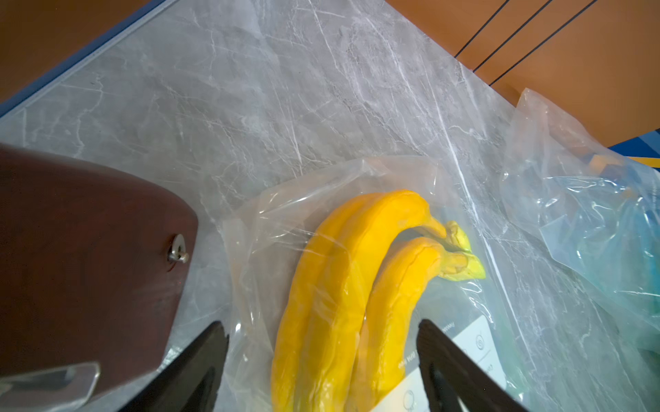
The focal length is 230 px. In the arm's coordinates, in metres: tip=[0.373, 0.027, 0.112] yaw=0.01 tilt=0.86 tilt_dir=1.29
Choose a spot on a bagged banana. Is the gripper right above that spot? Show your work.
Bagged banana: pixel (356, 252)
Going straight down, the gripper lands at: (297, 318)
Gap right in the image ≈ 0.032 m
Gap up in the image ≈ 0.036 m
Image right, in the arm's axes = (cos(yaw), sin(yaw)) = (cos(0.01), sin(0.01)) = (1.000, 0.010)
Image up, in the arm's axes = (-sin(yaw), cos(yaw)) = (-0.010, 1.000)
Move = gap right * image right + gap up * image up = 0.032 * (1.000, 0.010) + 0.036 * (-0.010, 1.000) = (0.032, 0.036) m
Goal = tip + move = (0.373, 0.027) + (0.032, 0.036) = (0.405, 0.063) m
Distance to move = sqrt(0.032^2 + 0.036^2) = 0.048 m
Lined up (within 0.02 m)? 0.048 >= 0.02, so no
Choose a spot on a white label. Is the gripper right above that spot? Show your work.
White label: pixel (477, 332)
Going straight down, the gripper lands at: (297, 318)
Gap right in the image ≈ 0.142 m
Gap up in the image ≈ -0.014 m
Image right, in the arm's axes = (cos(yaw), sin(yaw)) = (cos(0.01), sin(0.01)) = (1.000, 0.010)
Image up, in the arm's axes = (-sin(yaw), cos(yaw)) = (-0.010, 1.000)
Move = gap right * image right + gap up * image up = 0.142 * (1.000, 0.010) + (-0.014) * (-0.010, 1.000) = (0.142, -0.013) m
Goal = tip + move = (0.373, 0.027) + (0.142, -0.013) = (0.515, 0.014) m
Distance to move = sqrt(0.142^2 + (-0.013)^2) = 0.143 m
Lined up (within 0.02 m)? 0.143 >= 0.02, so no
